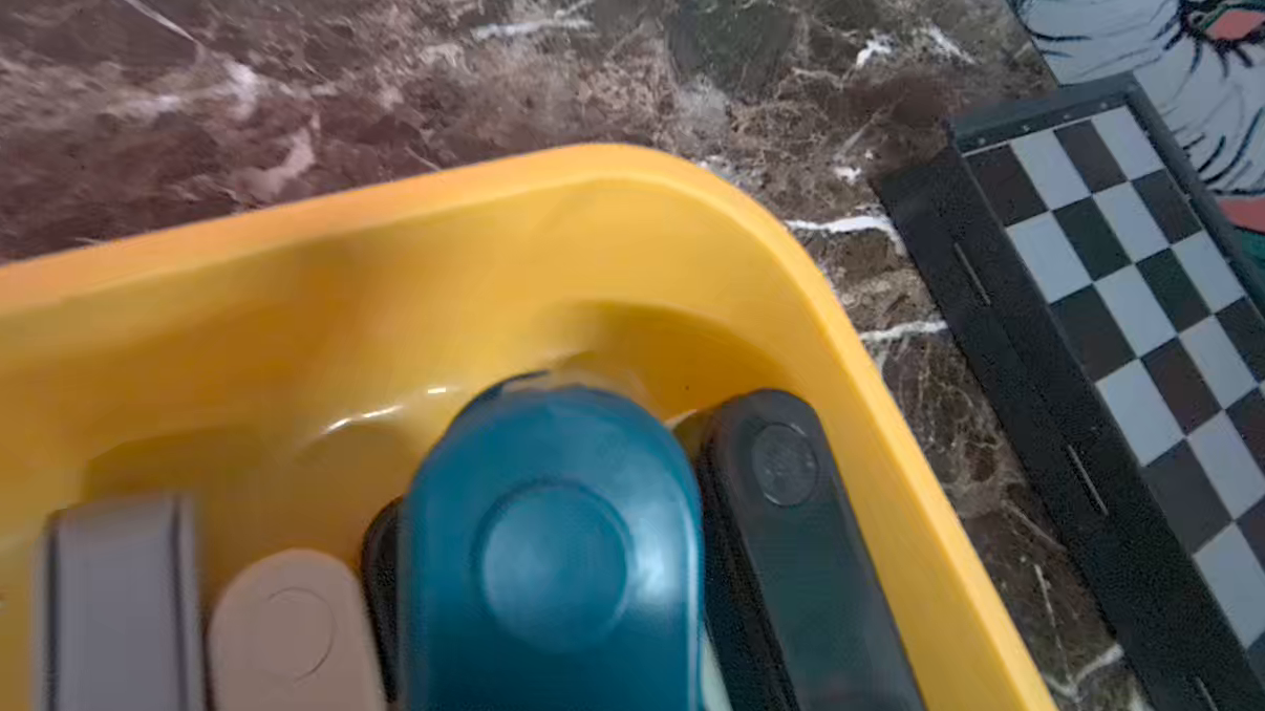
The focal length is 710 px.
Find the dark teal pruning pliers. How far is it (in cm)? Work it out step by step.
Location: (553, 666)
Opposite edges: (399, 684), (701, 684)
Span in the image = 701 - 399 = 302 px
Actual span ≈ 3.1 cm
Distance from the camera = focal length * actual span / span in the image = 710 * 3.1 / 302 = 7.3 cm
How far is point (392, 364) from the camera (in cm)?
18.0
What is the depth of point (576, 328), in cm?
19.4
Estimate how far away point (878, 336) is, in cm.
26.0
